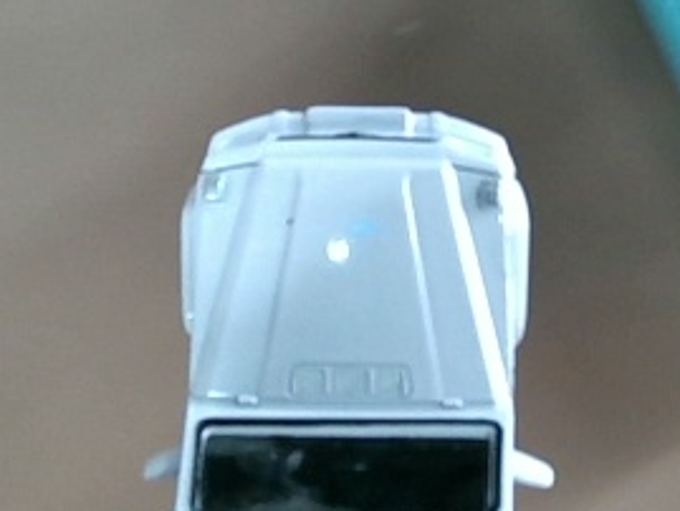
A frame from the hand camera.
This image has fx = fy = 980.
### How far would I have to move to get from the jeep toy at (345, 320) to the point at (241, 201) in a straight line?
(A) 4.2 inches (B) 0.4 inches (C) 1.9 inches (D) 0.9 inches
D

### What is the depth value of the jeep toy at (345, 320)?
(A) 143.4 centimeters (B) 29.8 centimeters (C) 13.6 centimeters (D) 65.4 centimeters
C

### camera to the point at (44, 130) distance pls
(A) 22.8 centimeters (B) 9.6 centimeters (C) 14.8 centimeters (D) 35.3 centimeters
D

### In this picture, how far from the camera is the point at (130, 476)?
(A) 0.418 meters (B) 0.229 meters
A

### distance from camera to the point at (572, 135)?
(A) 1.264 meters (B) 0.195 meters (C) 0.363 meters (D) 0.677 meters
C

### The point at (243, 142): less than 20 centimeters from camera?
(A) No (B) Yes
B

